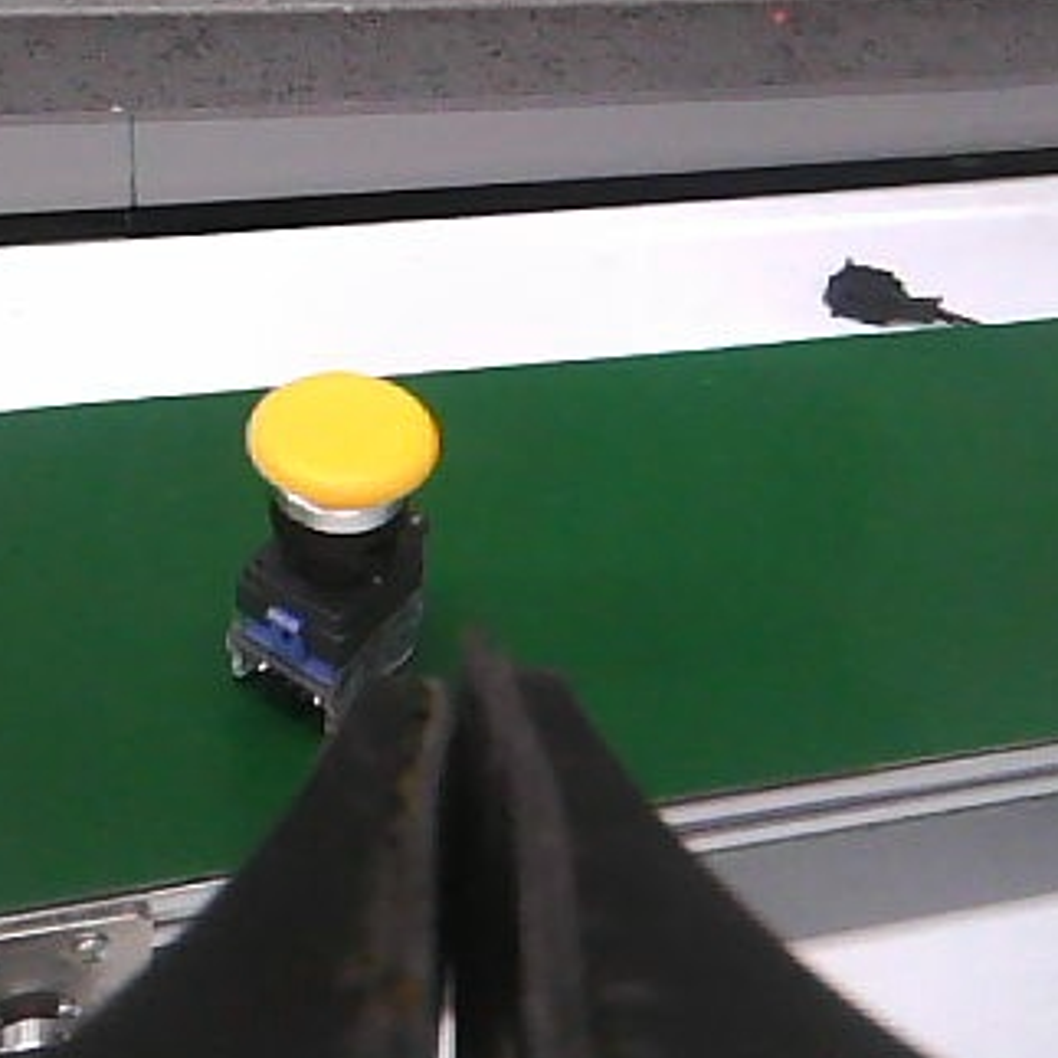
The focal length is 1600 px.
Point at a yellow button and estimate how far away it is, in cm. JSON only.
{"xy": [342, 440], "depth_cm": 31.9}
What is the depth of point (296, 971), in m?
0.075
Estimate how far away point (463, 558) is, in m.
0.400
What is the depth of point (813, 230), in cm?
65.1
